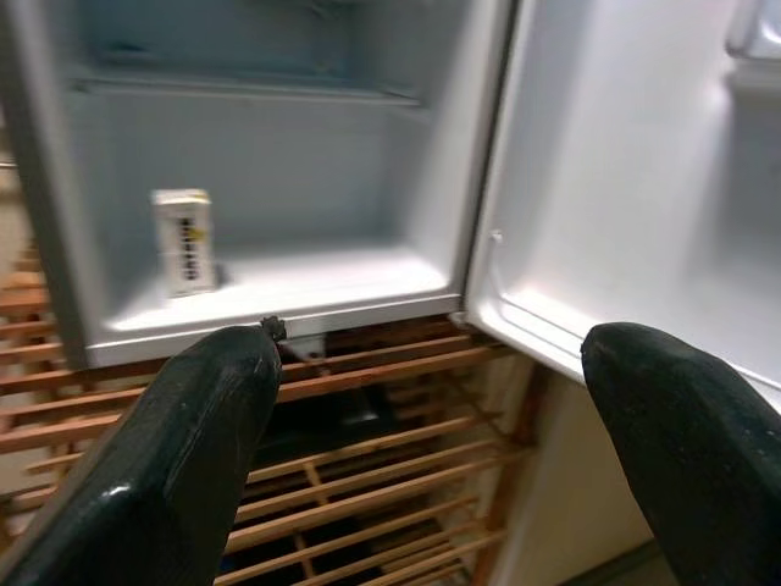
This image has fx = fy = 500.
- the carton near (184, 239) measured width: 5 cm
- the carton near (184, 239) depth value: 45 cm
